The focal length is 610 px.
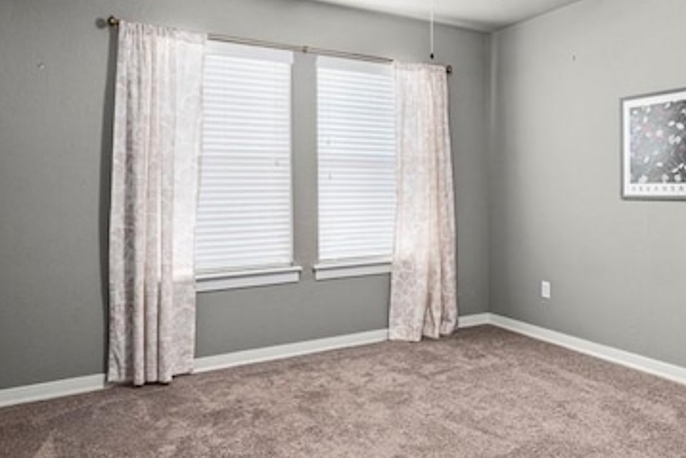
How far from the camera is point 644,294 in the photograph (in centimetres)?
373

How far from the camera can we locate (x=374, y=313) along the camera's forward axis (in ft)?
15.4

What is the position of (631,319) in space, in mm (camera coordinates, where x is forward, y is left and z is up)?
(3834, -1888, -587)

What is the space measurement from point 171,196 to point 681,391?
3206 millimetres

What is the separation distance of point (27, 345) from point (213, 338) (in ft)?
3.38

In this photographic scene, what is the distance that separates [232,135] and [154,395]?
1.67 metres

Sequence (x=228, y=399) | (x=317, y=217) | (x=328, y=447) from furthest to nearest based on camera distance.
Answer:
(x=317, y=217)
(x=228, y=399)
(x=328, y=447)

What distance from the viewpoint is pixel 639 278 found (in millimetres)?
3762

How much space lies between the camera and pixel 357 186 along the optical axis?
4595mm

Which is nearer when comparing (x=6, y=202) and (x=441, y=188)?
(x=6, y=202)

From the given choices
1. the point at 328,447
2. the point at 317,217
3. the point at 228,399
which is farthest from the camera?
the point at 317,217

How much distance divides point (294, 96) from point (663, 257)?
2679 mm

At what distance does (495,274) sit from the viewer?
5101 mm

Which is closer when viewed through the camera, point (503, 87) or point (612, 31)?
point (612, 31)

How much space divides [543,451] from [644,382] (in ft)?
4.02

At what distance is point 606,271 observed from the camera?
13.1ft

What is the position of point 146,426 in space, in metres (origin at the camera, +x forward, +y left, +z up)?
(3.22, 0.95, -0.96)

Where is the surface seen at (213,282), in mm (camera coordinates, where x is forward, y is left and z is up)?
(4113, 820, -336)

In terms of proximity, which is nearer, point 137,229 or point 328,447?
point 328,447

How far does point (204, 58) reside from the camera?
12.9 feet

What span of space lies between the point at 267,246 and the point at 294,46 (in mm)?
1406

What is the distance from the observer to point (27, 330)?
145 inches

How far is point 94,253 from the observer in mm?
3811
